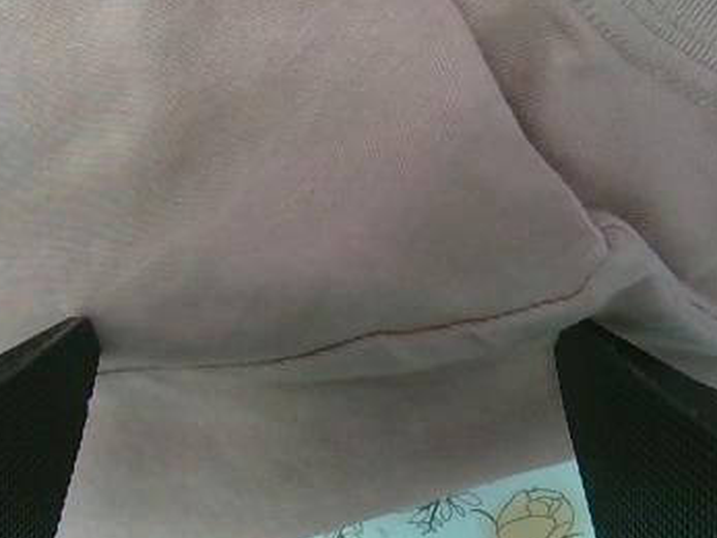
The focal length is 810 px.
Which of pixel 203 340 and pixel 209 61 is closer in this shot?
pixel 209 61

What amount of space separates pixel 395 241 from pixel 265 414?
48mm

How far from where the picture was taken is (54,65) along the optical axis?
5.21 inches

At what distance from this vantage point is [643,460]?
0.111 m

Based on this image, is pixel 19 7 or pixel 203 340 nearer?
pixel 19 7

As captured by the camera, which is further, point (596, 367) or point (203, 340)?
point (203, 340)

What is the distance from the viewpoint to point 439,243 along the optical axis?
13.8 centimetres

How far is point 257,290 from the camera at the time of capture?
0.474 feet

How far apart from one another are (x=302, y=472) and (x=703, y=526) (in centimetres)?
9.1

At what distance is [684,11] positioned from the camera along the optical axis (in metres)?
0.125

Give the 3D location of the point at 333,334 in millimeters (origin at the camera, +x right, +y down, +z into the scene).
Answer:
(-5, 12, 149)

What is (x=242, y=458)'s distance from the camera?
167mm

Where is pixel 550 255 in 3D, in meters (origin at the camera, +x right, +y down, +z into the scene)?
(0.032, -0.002, 0.136)

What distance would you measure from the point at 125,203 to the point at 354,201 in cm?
4.0

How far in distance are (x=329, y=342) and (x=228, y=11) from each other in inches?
2.39

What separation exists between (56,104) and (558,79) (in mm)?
83

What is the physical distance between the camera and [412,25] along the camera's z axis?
126 mm

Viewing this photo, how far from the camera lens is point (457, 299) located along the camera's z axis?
14.2 cm

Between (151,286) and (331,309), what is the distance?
0.033m

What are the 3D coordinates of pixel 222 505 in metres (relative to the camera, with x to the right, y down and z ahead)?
(-0.029, 0.050, 0.172)

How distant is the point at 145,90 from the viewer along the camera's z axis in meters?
0.132
